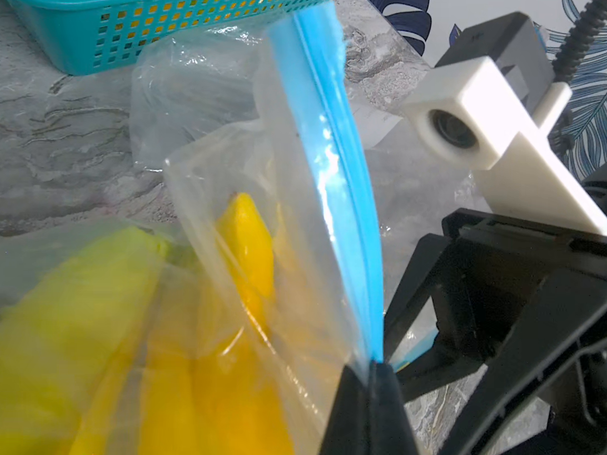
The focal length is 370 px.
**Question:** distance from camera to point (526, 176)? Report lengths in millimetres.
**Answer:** approx. 130 millimetres

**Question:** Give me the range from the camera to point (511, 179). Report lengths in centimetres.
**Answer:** approx. 13.6 centimetres

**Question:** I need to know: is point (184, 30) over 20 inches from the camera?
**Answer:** no

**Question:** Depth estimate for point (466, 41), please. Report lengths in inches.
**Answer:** approx. 5.0 inches

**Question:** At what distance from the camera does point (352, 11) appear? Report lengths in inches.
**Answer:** approx. 19.4 inches

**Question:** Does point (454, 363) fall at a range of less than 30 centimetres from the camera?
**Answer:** yes

